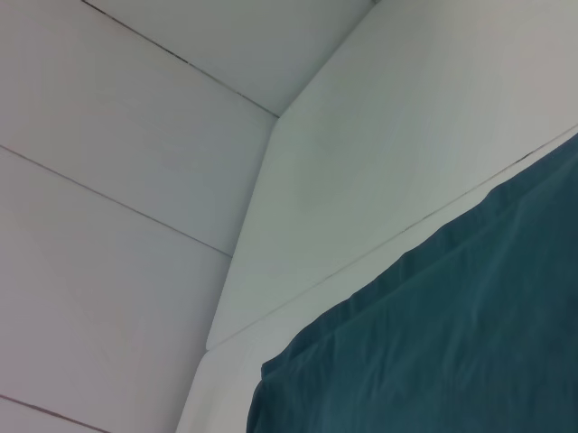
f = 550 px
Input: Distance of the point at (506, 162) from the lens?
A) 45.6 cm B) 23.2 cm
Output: A
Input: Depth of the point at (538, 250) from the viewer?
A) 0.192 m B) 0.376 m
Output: B
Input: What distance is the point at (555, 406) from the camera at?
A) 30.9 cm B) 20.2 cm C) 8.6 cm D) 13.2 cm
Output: A
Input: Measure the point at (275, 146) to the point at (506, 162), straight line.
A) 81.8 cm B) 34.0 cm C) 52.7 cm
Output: A
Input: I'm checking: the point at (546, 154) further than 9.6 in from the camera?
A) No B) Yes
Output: B
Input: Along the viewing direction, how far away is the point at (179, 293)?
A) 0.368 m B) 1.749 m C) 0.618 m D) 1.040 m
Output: D
